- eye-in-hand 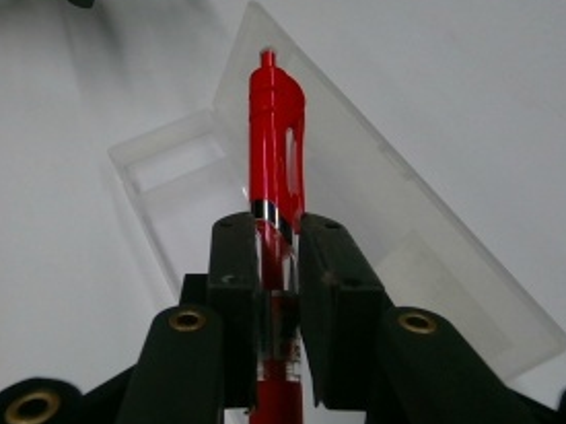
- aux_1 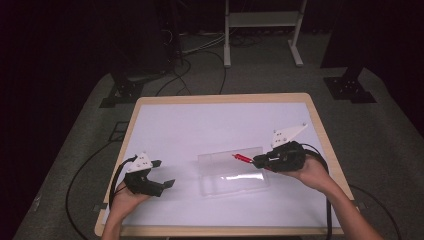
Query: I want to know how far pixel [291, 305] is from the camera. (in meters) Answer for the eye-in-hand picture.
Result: 0.086 m
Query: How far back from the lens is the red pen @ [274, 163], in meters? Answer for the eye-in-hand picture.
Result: 0.100 m
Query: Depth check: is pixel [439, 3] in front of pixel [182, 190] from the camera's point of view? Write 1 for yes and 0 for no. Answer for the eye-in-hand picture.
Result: 0
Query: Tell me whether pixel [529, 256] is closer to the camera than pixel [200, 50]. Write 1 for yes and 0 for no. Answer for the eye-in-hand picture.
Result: 1
